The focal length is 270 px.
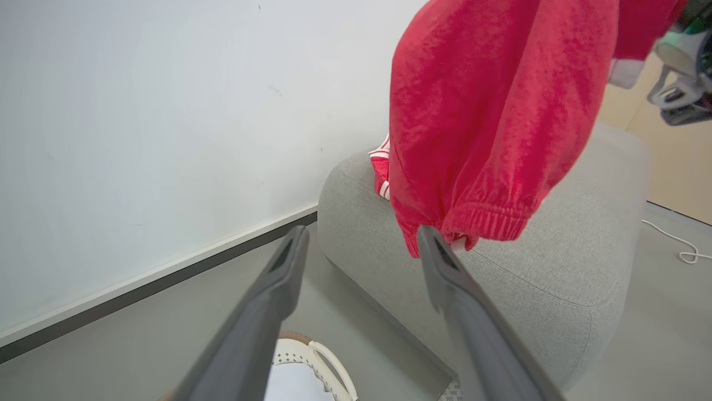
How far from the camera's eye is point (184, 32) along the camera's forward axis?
0.481m

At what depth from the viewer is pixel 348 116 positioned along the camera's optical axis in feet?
2.756

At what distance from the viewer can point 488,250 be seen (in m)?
0.399

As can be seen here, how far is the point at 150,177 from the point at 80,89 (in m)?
0.188

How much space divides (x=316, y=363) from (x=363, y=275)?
19.1cm

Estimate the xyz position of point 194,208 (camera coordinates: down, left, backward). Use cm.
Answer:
(-0.9, 39.1, -64.8)

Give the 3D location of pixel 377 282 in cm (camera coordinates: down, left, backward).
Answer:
(14.1, -4.1, -54.4)

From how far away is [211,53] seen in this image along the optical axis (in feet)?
1.719

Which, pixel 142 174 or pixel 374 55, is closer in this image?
pixel 142 174

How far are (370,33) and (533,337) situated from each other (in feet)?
2.630

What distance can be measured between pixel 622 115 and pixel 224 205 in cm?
159.2

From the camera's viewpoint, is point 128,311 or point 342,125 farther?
point 342,125

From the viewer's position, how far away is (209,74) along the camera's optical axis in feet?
1.773

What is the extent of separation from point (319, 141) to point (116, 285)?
2.019 feet

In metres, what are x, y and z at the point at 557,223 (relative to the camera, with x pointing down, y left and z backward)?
(0.017, -0.313, -0.418)

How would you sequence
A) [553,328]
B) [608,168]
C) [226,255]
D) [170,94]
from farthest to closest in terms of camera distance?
1. [226,255]
2. [608,168]
3. [170,94]
4. [553,328]

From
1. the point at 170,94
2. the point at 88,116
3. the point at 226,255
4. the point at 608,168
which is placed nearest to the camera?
the point at 88,116

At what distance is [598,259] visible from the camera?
379 mm

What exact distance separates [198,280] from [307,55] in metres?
0.644

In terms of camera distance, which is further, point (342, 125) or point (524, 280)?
point (342, 125)

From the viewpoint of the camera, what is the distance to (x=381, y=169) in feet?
1.576

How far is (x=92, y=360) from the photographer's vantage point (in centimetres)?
52.1

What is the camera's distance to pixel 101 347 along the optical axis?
1.781ft
